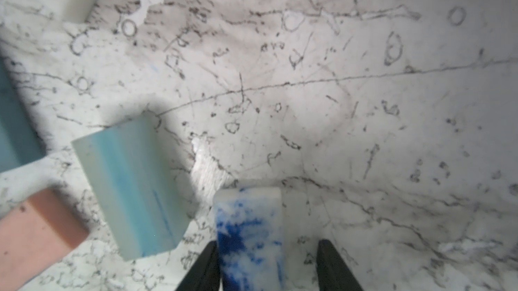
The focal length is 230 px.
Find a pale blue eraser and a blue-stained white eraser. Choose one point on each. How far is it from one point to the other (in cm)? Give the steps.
Pale blue eraser: at (123, 162), depth ≈ 7.8 cm
Blue-stained white eraser: at (248, 210), depth ≈ 8.1 cm
Offset in the image plane ≈ 4.4 cm
Depth offset = 8.1 − 7.8 = 0.3 cm
Total distance = √(offset in the image plane² + depth offset²) = √(4.4² + 0.3²) = 4.4 cm
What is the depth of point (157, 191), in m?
0.08
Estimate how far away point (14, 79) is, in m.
0.09
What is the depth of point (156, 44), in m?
0.08
